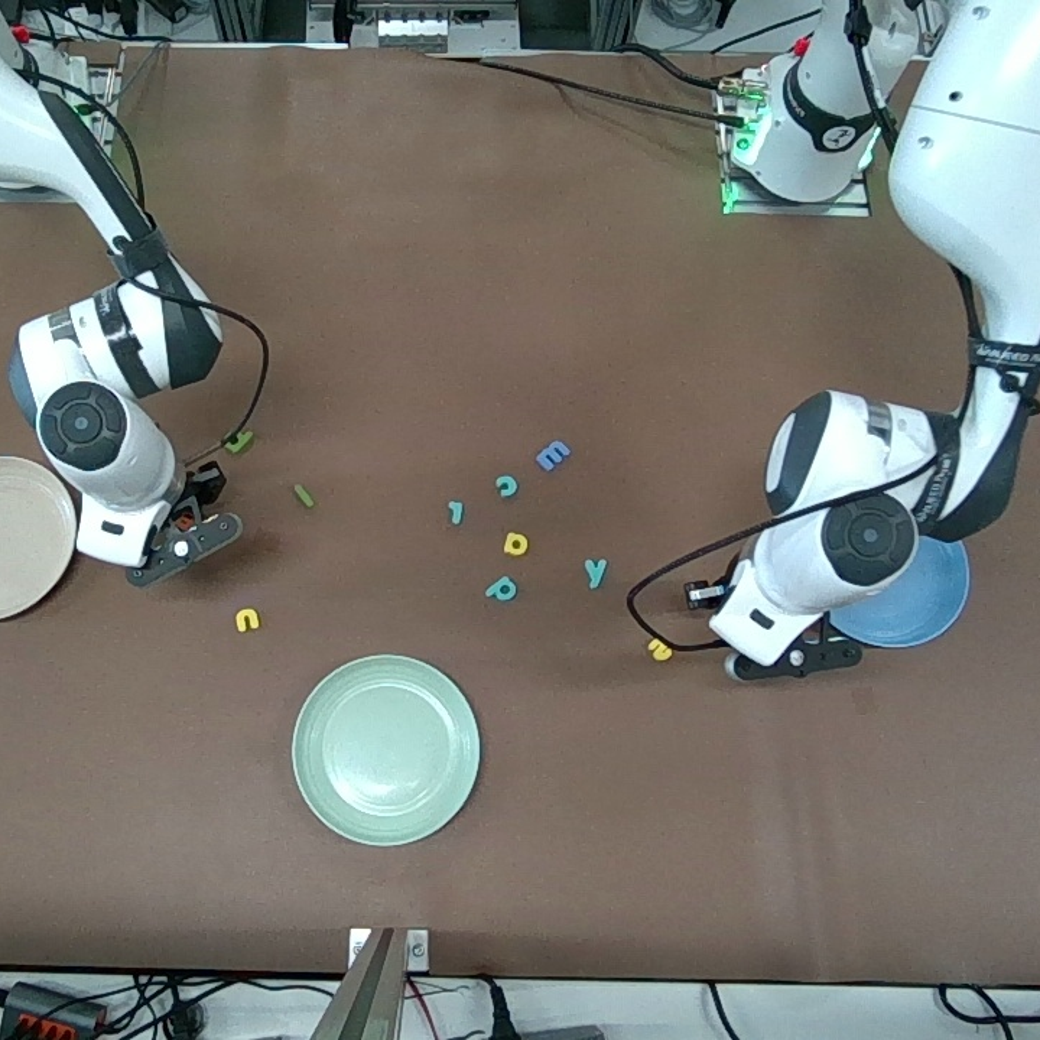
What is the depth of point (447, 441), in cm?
115.1
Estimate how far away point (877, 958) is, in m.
0.96
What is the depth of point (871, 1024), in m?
0.95
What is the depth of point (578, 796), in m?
1.02
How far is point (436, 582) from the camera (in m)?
1.09
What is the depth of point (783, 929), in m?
0.97
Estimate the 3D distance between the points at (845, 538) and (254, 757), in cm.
64.1
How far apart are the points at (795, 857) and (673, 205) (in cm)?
82.2
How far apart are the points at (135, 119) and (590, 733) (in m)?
1.02
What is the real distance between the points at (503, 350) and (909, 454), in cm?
55.6
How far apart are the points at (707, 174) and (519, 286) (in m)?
0.31
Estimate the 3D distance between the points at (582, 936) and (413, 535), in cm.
46.7
